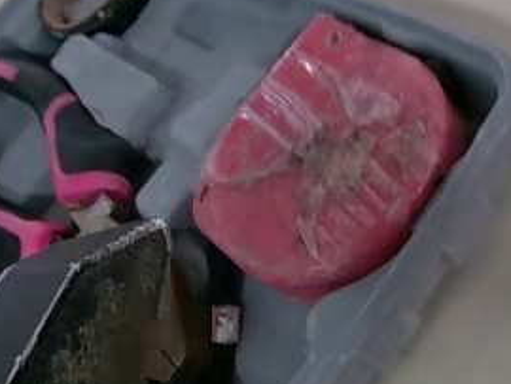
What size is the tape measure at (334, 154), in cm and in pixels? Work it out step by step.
True span ≈ 5.7 cm
Edge pixels: (256, 275), (402, 50)
Span in the image = √((402 - 256)² + (275 - 50)²) = 268 px
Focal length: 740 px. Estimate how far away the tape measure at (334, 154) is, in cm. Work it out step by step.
Depth = focal length × true span / span in the image = 740 × 5.7 / 268 = 15.7 cm
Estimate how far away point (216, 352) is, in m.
0.159
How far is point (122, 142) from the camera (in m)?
0.200
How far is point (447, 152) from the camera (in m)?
0.143
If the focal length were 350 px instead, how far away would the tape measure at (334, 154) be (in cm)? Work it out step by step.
Depth = focal length × true span / span in the image = 350 × 5.7 / 268 = 7.4 cm
